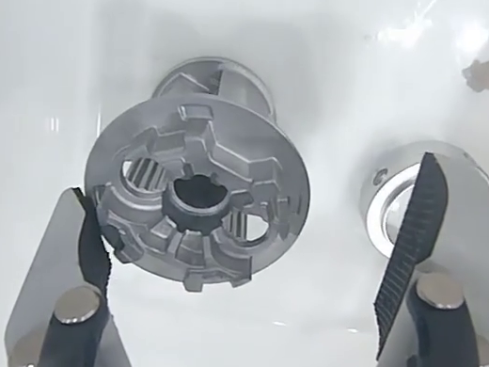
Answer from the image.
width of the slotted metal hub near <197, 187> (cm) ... 5
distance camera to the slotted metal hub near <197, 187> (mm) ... 116
